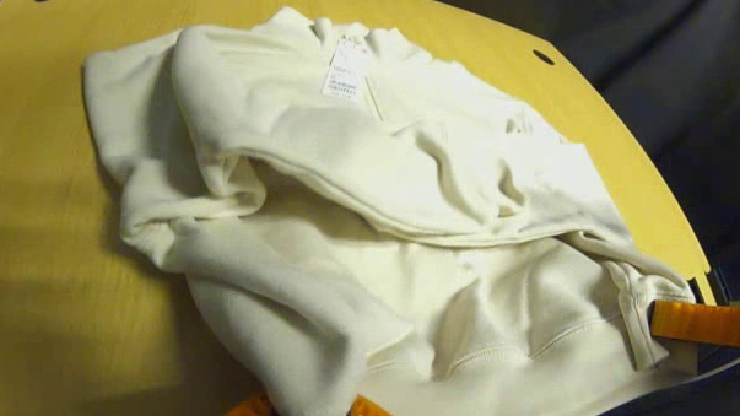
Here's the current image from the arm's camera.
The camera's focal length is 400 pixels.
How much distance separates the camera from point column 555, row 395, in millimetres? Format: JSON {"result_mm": 190}
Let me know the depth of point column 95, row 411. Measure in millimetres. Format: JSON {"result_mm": 136}
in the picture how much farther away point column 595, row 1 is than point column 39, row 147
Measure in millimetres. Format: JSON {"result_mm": 391}
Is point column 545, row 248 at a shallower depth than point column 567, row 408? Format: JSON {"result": false}
